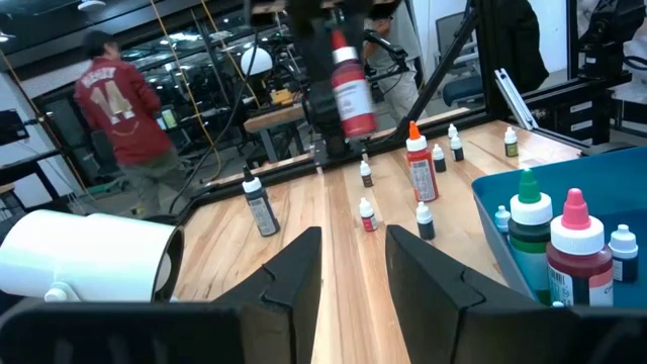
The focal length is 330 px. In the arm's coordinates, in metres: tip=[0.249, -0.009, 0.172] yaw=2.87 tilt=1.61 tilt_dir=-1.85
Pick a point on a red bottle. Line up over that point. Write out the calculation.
Red bottle: at (351, 90)
Spot straight below the gripper: below the picture
Error right in the picture: about 0.026 m
Error up in the picture: about 0.265 m
Picture right, in the arm's axes = (cos(yaw), sin(yaw)) = (cos(2.87), sin(2.87)) = (-0.963, 0.268)
Picture up, in the arm's axes = (-sin(yaw), cos(yaw)) = (-0.268, -0.963)
Move = error right * picture right + error up * picture up = 0.026 * (-0.963, 0.268) + 0.265 * (-0.268, -0.963) = (-0.096, -0.248) m
New position = tip + move = (0.249, -0.009) + (-0.096, -0.248) = (0.153, -0.257) m
Length of the move = sqrt((-0.096)^2 + (-0.248)^2) = 0.266 m
Lined up before the move (within 0.02 m)? 0.266 >= 0.02, so no
